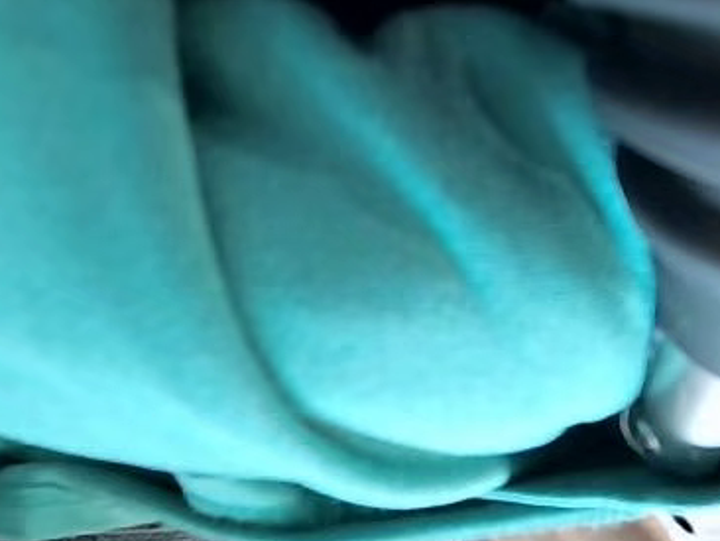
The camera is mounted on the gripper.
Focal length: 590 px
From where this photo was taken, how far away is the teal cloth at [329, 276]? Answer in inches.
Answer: Estimated at 3.3 inches.
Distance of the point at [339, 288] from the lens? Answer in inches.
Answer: 3.2 inches from the camera.
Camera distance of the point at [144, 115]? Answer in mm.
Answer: Approximately 90 millimeters.
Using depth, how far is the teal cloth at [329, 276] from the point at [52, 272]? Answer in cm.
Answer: Looks like 3.8 centimeters.
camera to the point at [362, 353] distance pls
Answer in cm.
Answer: About 8.1 centimeters.
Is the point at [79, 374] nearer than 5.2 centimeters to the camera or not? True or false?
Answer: false
